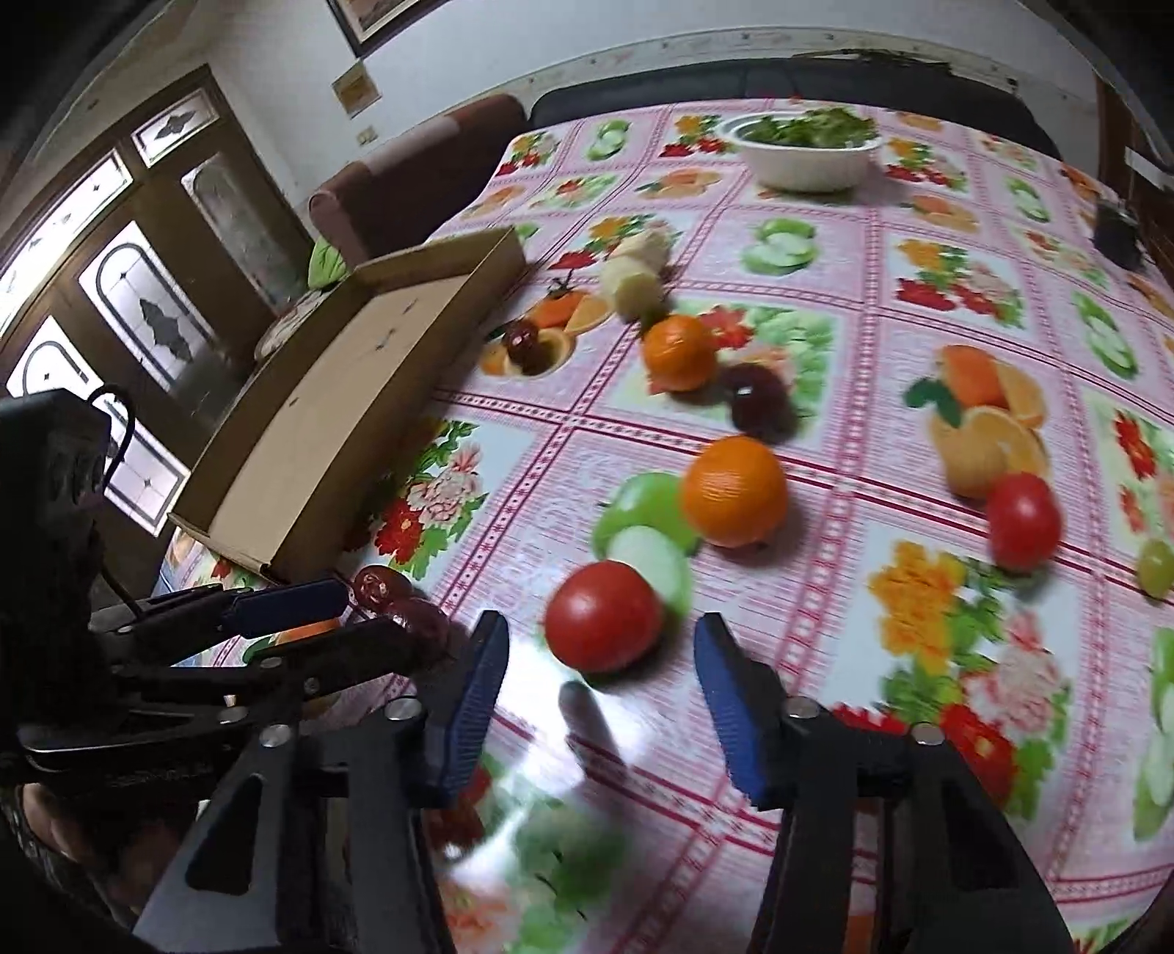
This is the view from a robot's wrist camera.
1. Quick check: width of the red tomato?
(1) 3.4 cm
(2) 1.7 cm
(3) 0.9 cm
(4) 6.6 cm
(1) 3.4 cm
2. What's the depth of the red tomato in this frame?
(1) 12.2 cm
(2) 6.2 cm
(1) 12.2 cm
